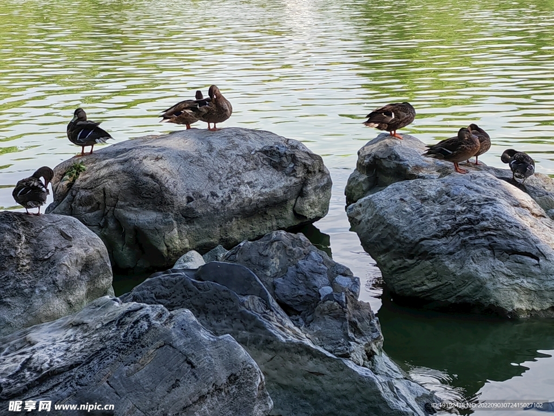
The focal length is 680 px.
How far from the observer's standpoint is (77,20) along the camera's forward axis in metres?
42.6

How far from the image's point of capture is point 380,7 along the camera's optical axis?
148 ft

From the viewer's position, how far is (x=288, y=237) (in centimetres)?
768

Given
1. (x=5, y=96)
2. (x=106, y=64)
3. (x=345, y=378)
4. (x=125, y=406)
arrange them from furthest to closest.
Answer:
(x=106, y=64), (x=5, y=96), (x=345, y=378), (x=125, y=406)

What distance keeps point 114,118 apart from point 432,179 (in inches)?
439

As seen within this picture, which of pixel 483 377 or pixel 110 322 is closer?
pixel 110 322

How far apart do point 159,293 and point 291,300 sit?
1366 mm

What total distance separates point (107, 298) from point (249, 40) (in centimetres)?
2796

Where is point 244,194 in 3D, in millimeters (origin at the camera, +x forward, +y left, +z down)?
(10469, 498, -205)

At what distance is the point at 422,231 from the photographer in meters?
8.42

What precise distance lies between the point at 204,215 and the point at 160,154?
1161 mm

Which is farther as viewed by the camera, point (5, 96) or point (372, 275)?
point (5, 96)

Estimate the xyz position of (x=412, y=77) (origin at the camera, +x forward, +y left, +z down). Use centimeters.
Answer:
(2273, -456, -438)

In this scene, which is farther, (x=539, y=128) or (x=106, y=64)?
(x=106, y=64)

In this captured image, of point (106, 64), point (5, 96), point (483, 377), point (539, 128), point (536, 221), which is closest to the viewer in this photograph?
point (483, 377)

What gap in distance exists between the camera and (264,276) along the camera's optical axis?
721 cm

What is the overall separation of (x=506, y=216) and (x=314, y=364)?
3.77 meters

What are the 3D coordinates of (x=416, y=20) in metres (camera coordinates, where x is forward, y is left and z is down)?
(37.53, -7.73, -10.41)

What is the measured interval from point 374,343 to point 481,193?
3.21 meters

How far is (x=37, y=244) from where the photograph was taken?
7770mm

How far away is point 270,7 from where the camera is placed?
5116 centimetres

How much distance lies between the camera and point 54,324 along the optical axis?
227 inches

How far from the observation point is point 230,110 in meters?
12.7
